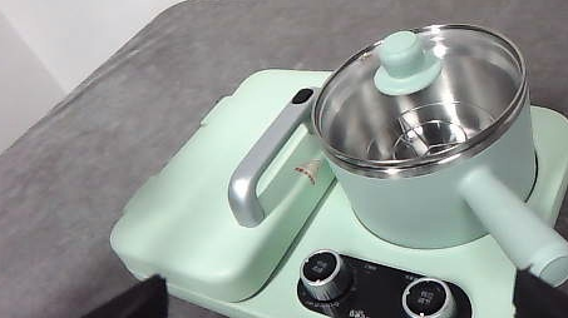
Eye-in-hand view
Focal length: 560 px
[request] What's the depth of the lid located at (423,98) in this frame (cm)? A rough figure will do. Leave out the unit.
[reply] 41
[request] Left or right: where is the lid located at (423,98) relative to the jaws?
[reply] right
[request] Looking at the image, how far left or right of the fingertips is the knob located at (325,276) (cm)? A rough figure will do.
[reply] left 1
[request] The knob located at (325,276) — how far ahead of the fingertips along the approach axis (cm)? A rough figure will do. Leave out the unit.
[reply] 24
